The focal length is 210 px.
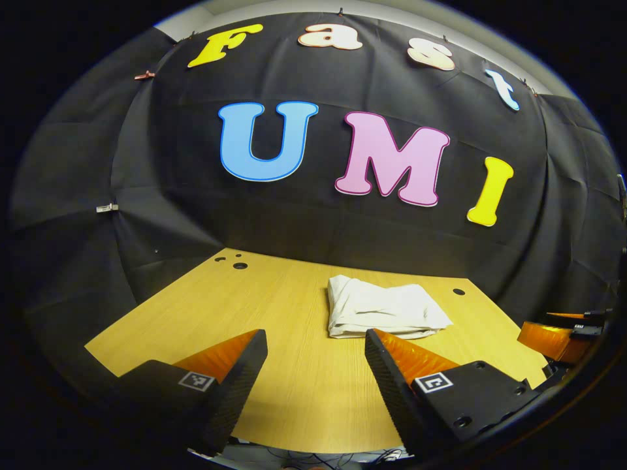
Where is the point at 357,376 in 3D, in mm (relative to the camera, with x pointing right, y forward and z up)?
(83, 308, -310)

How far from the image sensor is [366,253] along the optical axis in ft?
2.486

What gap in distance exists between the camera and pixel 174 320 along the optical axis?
1.229 feet

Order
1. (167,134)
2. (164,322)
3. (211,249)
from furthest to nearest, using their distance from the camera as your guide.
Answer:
1. (211,249)
2. (167,134)
3. (164,322)

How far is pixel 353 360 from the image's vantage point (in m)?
0.355

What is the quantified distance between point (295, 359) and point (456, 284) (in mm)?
745

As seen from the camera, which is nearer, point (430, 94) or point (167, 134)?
point (430, 94)

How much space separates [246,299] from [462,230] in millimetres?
798

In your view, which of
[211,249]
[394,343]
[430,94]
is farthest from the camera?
[211,249]

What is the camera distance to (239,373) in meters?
0.083

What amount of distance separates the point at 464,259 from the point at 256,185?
887 mm

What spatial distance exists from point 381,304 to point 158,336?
569 mm

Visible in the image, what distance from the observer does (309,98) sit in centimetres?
52.6

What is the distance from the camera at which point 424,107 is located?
19.46 inches

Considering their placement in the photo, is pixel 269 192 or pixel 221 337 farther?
pixel 269 192

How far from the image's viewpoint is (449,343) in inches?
15.50

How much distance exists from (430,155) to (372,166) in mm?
208

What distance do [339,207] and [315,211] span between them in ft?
0.270

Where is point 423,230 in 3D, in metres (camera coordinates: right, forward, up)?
(0.397, 0.682, 0.021)

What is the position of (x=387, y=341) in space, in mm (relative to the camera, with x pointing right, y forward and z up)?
(51, 122, -84)

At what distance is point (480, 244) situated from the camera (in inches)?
26.36

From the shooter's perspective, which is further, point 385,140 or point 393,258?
point 393,258

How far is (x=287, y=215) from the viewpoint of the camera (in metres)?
0.719
